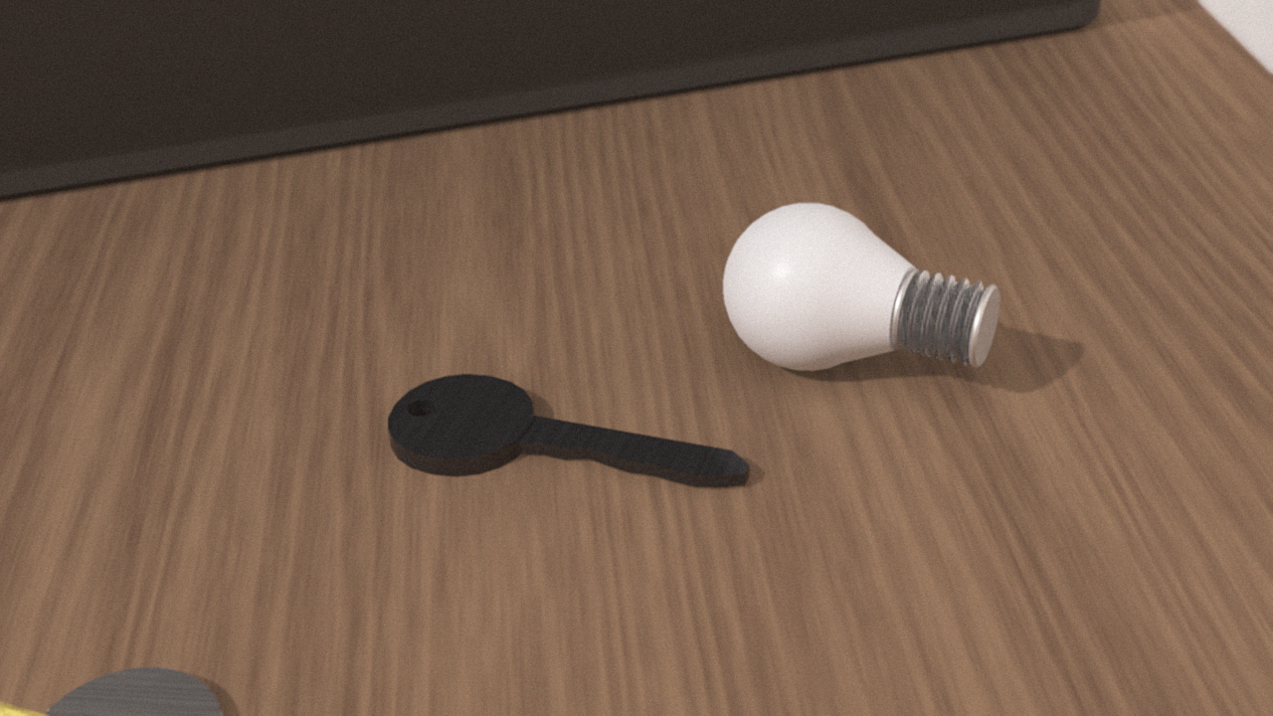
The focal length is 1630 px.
Work out how far the bulb at <846, 295> is from the camera's viewpoint. Give it in cm.
=> about 22.1 cm
Let me know whether the key at <508, 429> is farther from the camera than 10 cm.
=> yes
the spot at <224, 10> further than 60 cm from cam
=> no
What distance is the spot at <419, 87> from the camera at? Give it in cm.
=> about 29.7 cm
